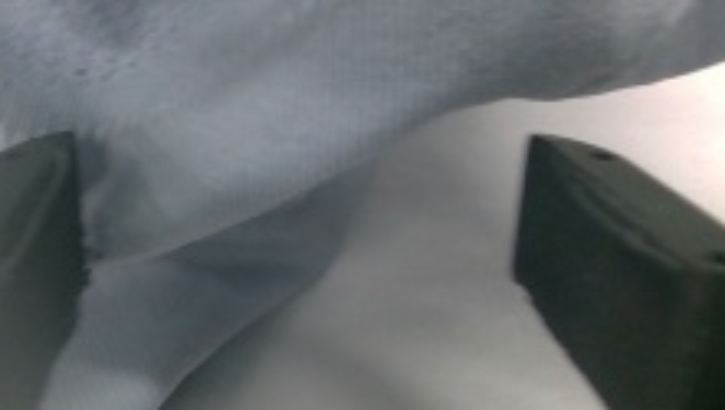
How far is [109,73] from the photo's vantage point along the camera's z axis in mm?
107

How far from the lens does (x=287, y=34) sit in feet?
0.337

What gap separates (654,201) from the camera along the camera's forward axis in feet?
0.279

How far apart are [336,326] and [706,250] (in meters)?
0.084

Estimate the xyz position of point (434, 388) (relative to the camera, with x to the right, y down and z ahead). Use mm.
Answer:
(13, 34, 143)

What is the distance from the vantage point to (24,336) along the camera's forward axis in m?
0.074

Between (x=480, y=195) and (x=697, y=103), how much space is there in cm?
6.2

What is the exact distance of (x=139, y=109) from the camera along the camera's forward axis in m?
0.111

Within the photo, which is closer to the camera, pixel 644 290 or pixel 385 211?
pixel 644 290

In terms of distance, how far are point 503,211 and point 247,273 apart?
58 mm

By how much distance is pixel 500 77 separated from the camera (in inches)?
4.32

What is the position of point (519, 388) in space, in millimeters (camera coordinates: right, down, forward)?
(28, 34, 144)

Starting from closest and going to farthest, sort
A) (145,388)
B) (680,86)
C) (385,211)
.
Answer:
(145,388) → (385,211) → (680,86)

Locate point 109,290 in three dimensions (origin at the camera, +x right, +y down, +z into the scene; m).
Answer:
(-0.051, 0.018, 0.141)

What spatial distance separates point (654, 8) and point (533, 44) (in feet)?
0.057

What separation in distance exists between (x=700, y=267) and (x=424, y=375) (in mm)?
79

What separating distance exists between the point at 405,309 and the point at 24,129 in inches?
3.25

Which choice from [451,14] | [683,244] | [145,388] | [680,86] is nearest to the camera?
[683,244]

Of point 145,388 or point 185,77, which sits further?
point 145,388

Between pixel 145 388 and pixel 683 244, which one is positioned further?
pixel 145 388

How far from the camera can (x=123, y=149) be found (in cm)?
11.5

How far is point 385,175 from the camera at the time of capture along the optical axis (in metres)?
0.170

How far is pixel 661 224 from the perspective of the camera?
80mm
